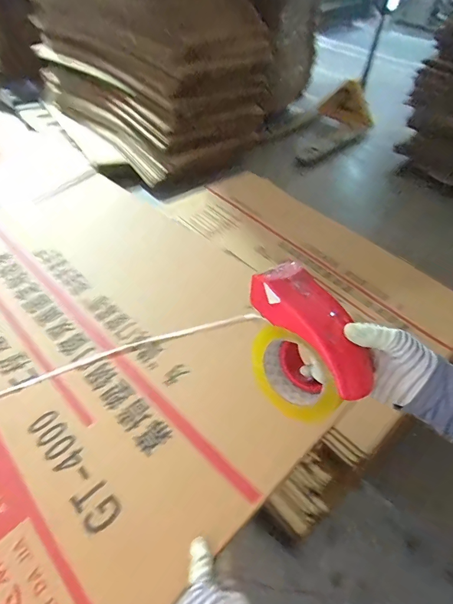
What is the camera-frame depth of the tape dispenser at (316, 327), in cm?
42.4
